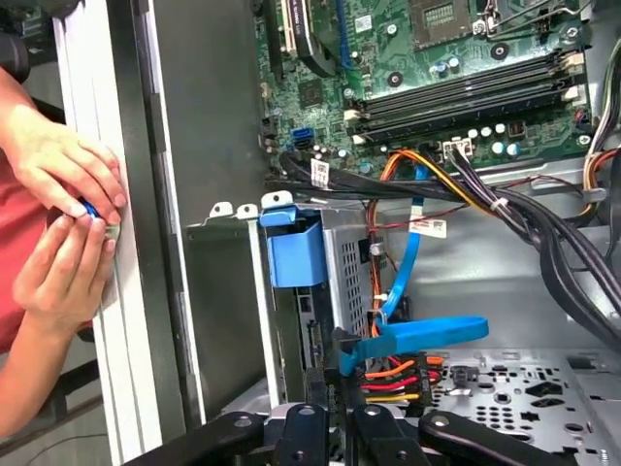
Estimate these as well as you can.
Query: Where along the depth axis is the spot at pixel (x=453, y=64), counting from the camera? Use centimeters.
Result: 27.9cm
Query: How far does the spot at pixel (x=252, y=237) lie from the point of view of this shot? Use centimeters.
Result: 20.3cm
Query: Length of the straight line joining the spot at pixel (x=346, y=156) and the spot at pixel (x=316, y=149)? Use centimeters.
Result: 2.6cm
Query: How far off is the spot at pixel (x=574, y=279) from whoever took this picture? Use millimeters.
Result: 181mm
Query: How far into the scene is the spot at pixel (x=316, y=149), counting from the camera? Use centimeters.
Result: 32.2cm
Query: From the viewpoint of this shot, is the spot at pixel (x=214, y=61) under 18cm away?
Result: no
